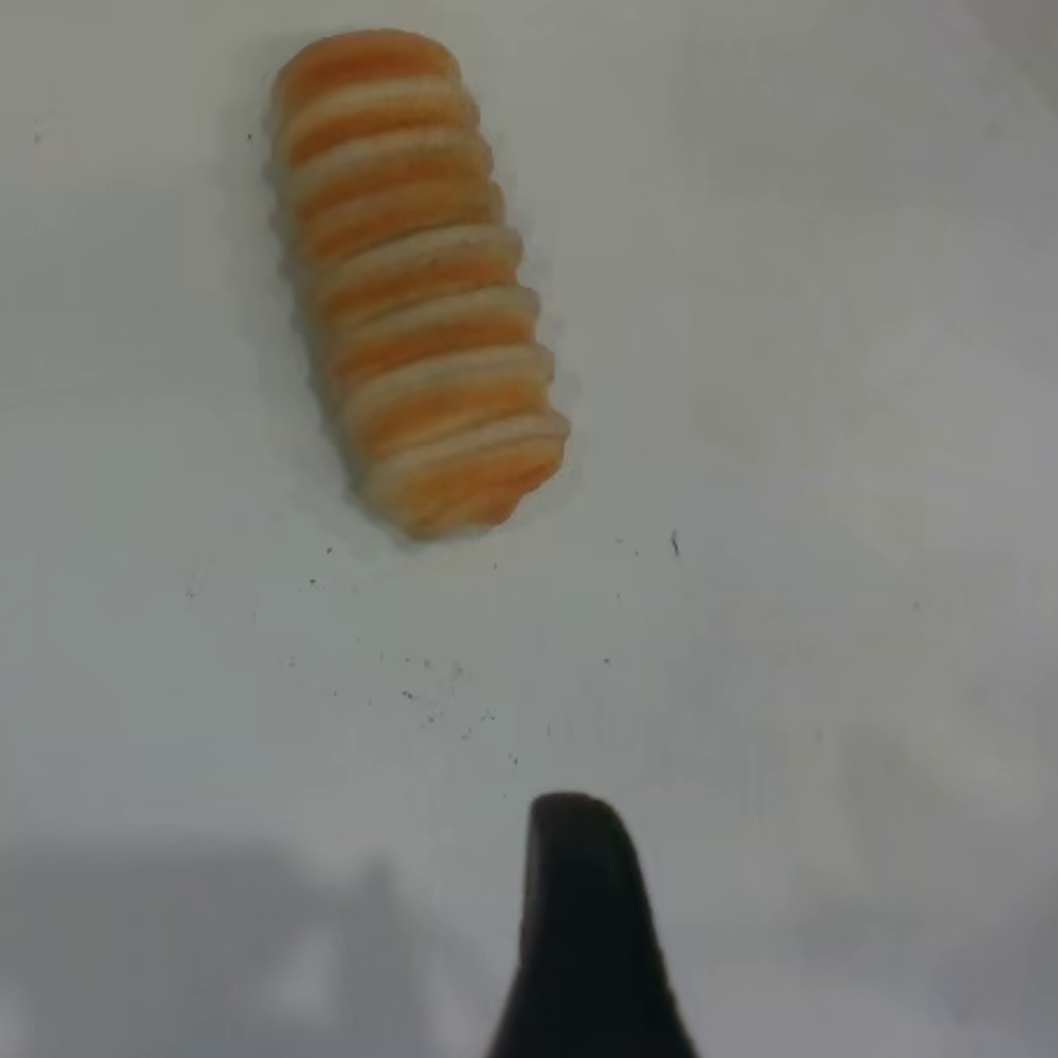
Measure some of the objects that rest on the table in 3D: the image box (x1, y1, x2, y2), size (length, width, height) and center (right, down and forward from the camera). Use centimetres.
brown bread roll: [274, 30, 568, 538], [14.4, 5.9, 4.0], [-3.5, -6.8, 40.8] cm

